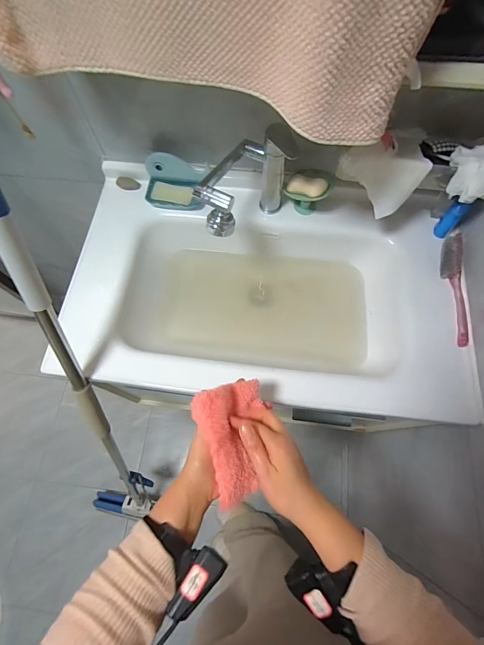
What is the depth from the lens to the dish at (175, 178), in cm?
72.9
